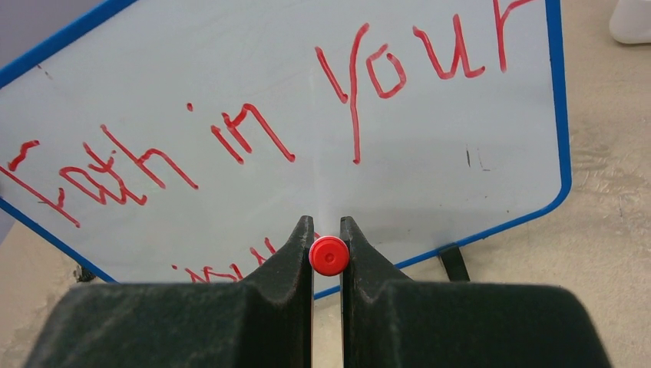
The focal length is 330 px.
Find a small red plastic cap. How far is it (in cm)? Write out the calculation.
Pixel: (328, 251)
Edge pixels: (308, 256), (348, 256)
Apparent size = 348 - 308 = 40 px
True size ≈ 1.1 cm
Depth = focal length × true size / apparent size = 330 × 1.1 / 40 = 9.1 cm
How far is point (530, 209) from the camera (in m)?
0.210
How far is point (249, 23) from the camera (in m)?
0.143
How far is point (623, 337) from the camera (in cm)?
18.9
